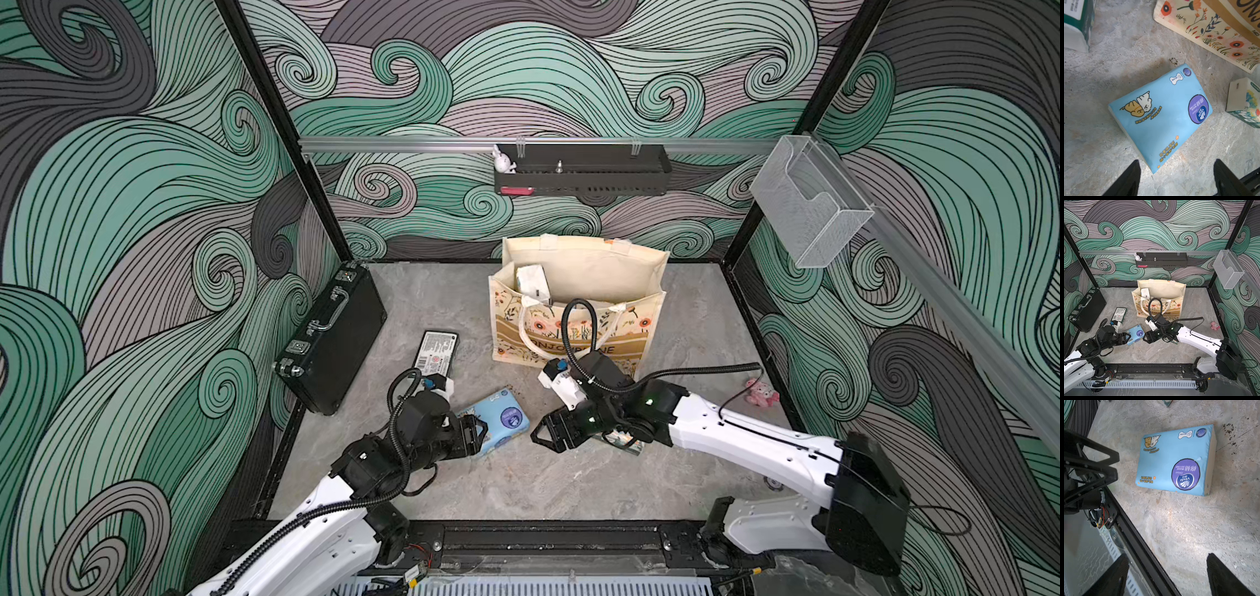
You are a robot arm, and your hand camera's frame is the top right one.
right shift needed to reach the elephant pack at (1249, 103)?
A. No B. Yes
B
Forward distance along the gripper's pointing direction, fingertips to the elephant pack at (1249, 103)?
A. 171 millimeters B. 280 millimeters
A
